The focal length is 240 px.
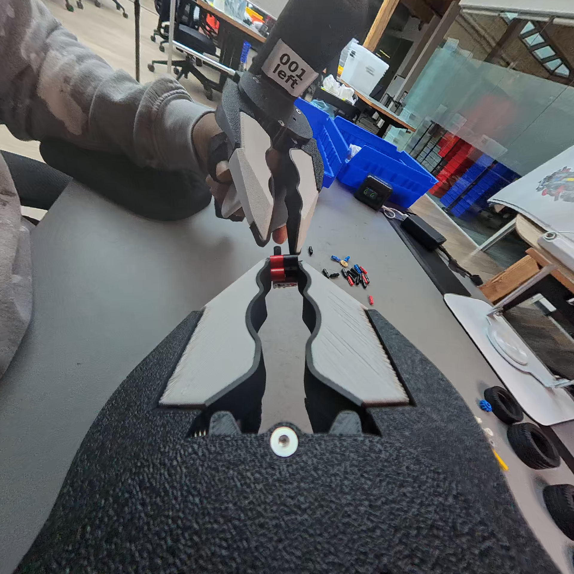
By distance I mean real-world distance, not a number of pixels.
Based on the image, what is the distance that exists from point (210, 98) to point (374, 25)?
11.972 ft

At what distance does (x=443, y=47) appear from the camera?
459.2 cm

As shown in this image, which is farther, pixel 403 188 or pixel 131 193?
pixel 403 188

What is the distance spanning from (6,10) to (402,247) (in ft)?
1.991

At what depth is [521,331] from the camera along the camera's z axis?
88.24 inches

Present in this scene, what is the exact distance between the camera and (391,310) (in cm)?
35.7

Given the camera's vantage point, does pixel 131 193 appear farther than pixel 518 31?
No

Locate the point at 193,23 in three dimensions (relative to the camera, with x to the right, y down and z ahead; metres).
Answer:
(-1.080, -3.046, 2.783)

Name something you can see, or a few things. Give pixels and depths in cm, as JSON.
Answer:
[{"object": "small black pin", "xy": [276, 250], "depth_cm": 14.7}, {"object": "grey table", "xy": [124, 279], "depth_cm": 21.5}]

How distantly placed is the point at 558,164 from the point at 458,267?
9.81 inches

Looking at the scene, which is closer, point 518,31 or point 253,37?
point 253,37

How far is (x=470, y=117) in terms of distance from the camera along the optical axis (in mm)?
3996

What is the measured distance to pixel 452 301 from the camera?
45.0 centimetres

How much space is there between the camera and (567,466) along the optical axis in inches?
11.59

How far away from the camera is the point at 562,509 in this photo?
0.764 ft

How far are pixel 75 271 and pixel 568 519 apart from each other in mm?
503

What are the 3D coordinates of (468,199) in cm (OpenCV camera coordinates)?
(304.9, -147.3, 404.3)

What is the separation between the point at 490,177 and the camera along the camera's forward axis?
375.2 centimetres
